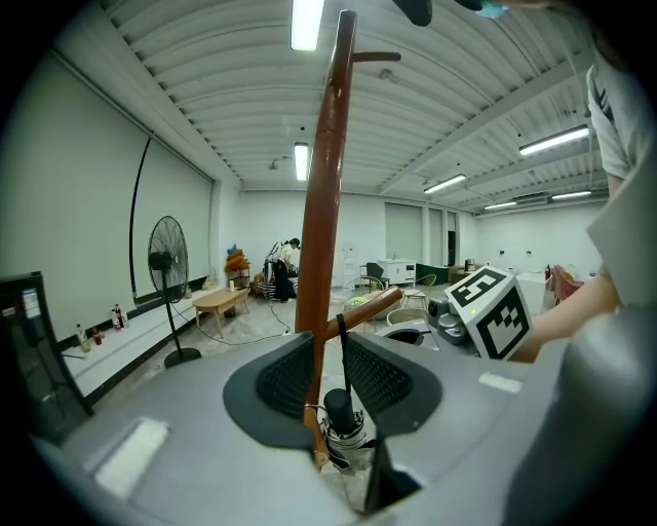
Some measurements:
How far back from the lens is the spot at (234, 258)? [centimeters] The depth is 297.4 centimeters.
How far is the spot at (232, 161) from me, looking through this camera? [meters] Depth: 2.401 meters.
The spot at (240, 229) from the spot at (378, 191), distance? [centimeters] Roughly 363.5 centimeters.
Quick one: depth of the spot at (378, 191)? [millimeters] The spot at (378, 191) sits about 3807 millimeters away.
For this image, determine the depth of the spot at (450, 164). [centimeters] Somewhere near 232.7 centimeters.
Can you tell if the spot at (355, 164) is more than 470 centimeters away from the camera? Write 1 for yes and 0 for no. 0
